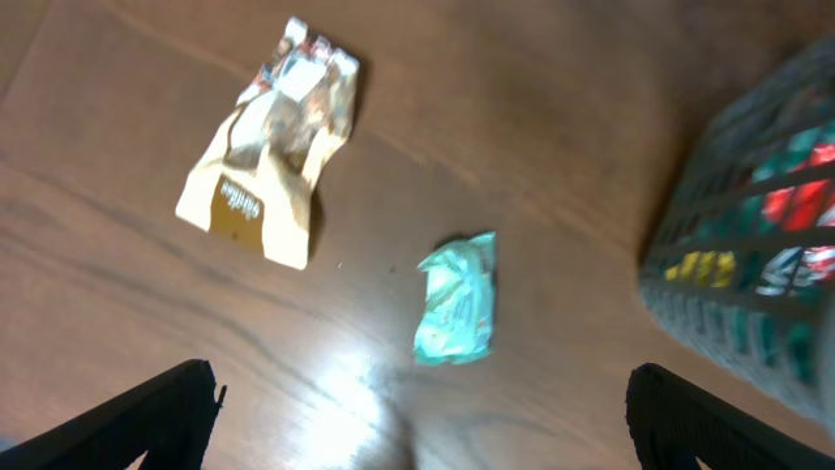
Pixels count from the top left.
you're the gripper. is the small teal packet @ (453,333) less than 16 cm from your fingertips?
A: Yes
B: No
B
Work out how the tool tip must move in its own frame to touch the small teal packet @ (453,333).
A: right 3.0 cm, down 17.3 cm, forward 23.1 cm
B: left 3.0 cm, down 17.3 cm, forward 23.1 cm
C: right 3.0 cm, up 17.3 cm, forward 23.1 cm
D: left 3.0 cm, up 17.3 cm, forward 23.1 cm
A
